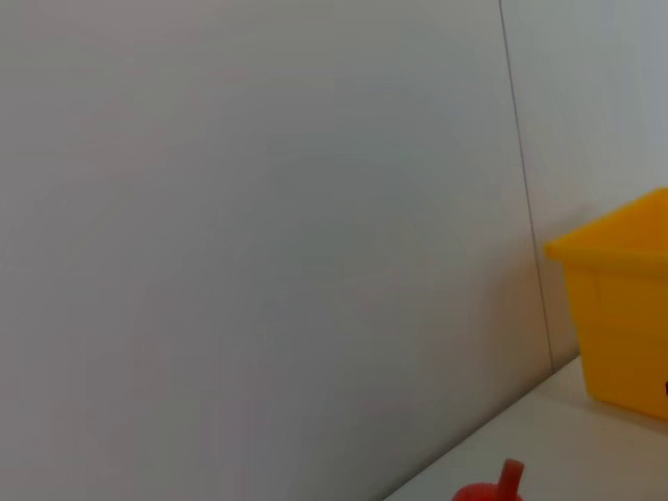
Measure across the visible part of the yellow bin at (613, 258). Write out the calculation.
Physical span ~ 12.7 cm
Edge pixels: (606, 216), (606, 401)
Apparent span = 401 - 216 = 185 px
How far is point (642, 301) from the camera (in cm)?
38.1
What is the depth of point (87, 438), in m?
0.295
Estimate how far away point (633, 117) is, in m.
0.543
